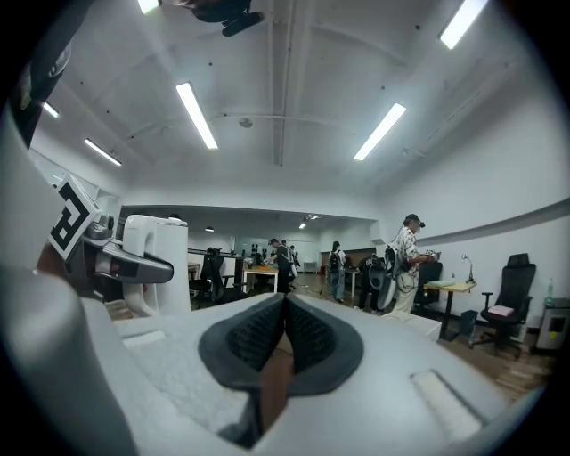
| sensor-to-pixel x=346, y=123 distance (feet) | 6.2 |
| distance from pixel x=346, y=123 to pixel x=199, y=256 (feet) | 12.5 |
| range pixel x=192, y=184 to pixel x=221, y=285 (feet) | 8.5 |
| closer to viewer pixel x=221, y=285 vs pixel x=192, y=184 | pixel x=221, y=285 |
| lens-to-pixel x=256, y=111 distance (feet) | 6.0 |
